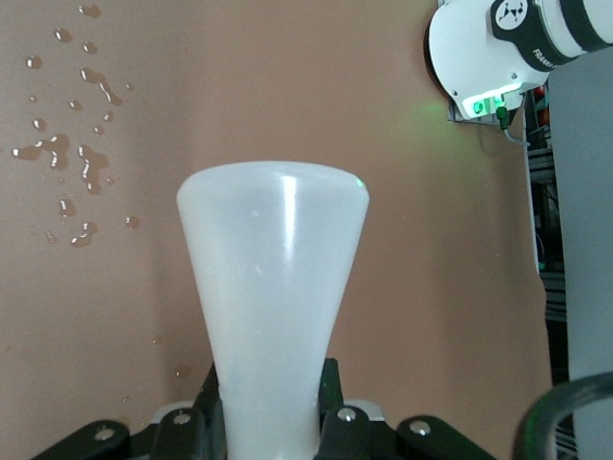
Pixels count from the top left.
The camera sees the point at (485, 144) at a depth of 65.2 cm.
Looking through the camera, the point at (449, 240) is about 59.1 cm away.
Of the point at (412, 321) and the point at (514, 263), the one farther from the camera is the point at (514, 263).
The estimated depth of the point at (220, 207) from the camera is 11.7 cm.
The distance between the lens and the point at (605, 219) is 114.9 cm.
The depth of the point at (471, 122) is 63.0 cm.
The point at (605, 219) and the point at (412, 321) are 92.8 cm apart.
